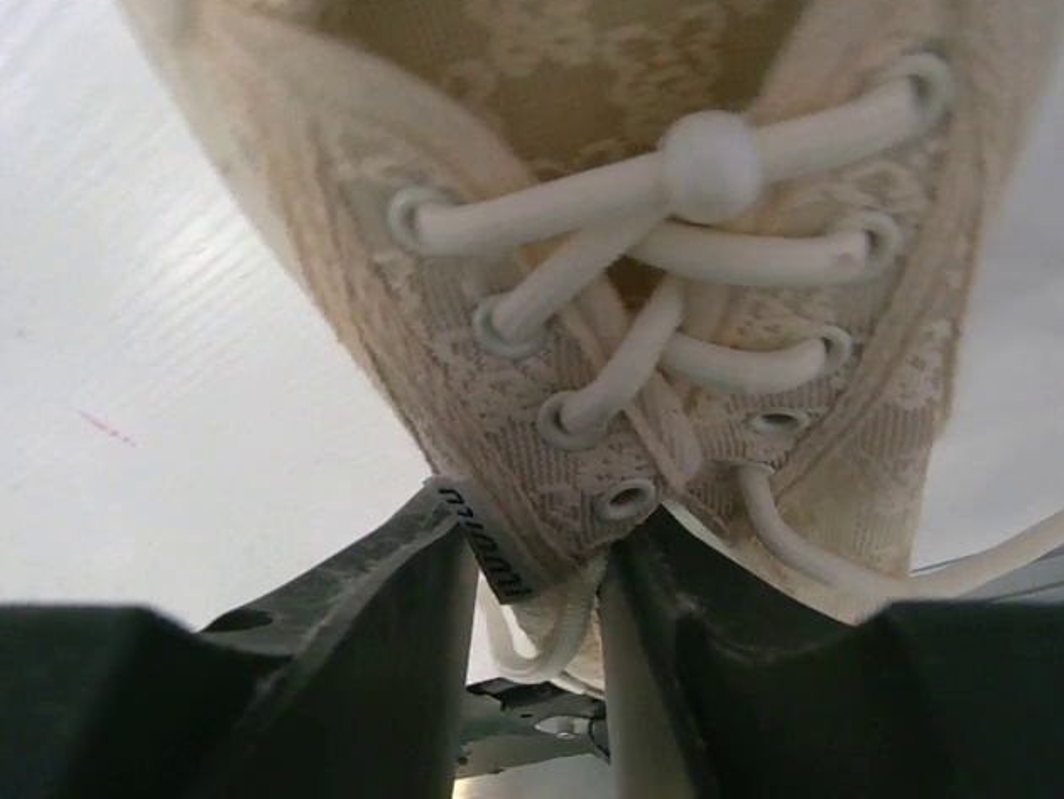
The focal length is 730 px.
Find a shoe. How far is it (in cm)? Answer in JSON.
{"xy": [620, 203], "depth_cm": 7.4}
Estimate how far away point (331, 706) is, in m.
0.06
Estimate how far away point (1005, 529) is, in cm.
24.7
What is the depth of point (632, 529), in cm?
10.8
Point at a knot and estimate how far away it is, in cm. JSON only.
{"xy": [710, 149], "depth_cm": 6.7}
